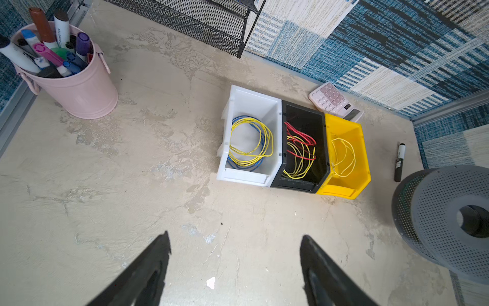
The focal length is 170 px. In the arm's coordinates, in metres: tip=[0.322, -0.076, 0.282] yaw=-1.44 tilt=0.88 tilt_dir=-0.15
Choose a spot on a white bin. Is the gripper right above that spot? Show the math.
White bin: pixel (247, 102)
Where the gripper would land: (189, 227)
Error right in the picture ~ 0.099 m
Error up in the picture ~ 0.242 m
Picture right, in the arm's axes = (cos(yaw), sin(yaw)) = (cos(-1.44), sin(-1.44)) = (0.130, -0.991)
Picture up, in the arm's axes = (-sin(yaw), cos(yaw)) = (0.991, 0.130)
Move = error right * picture right + error up * picture up = 0.099 * (0.130, -0.991) + 0.242 * (0.991, 0.130) = (0.253, -0.067) m
Goal = tip + move = (0.322, -0.076) + (0.253, -0.067) = (0.575, -0.143) m
Distance to move = sqrt(0.253**2 + (-0.067)**2) = 0.262 m
Lined up (within 0.02 m)? 0.262 >= 0.02, so no
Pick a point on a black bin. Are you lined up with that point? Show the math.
Black bin: pixel (306, 119)
Where the gripper would land: (189, 227)
Error right in the picture ~ 0.260 m
Error up in the picture ~ 0.229 m
Picture right, in the arm's axes = (cos(yaw), sin(yaw)) = (cos(-1.44), sin(-1.44)) = (0.130, -0.991)
Picture up, in the arm's axes = (-sin(yaw), cos(yaw)) = (0.991, 0.130)
Move = error right * picture right + error up * picture up = 0.260 * (0.130, -0.991) + 0.229 * (0.991, 0.130) = (0.261, -0.228) m
Goal = tip + move = (0.322, -0.076) + (0.261, -0.228) = (0.583, -0.304) m
Distance to move = sqrt(0.261**2 + (-0.228)**2) = 0.347 m
Lined up (within 0.02 m)? 0.347 >= 0.02, so no
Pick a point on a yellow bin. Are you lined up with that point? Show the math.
Yellow bin: pixel (347, 187)
Where the gripper would land: (189, 227)
Error right in the picture ~ 0.369 m
Error up in the picture ~ 0.078 m
Picture right, in the arm's axes = (cos(yaw), sin(yaw)) = (cos(-1.44), sin(-1.44)) = (0.130, -0.991)
Picture up, in the arm's axes = (-sin(yaw), cos(yaw)) = (0.991, 0.130)
Move = error right * picture right + error up * picture up = 0.369 * (0.130, -0.991) + 0.078 * (0.991, 0.130) = (0.125, -0.356) m
Goal = tip + move = (0.322, -0.076) + (0.125, -0.356) = (0.447, -0.432) m
Distance to move = sqrt(0.125**2 + (-0.356)**2) = 0.377 m
Lined up (within 0.02 m)? 0.377 >= 0.02, so no
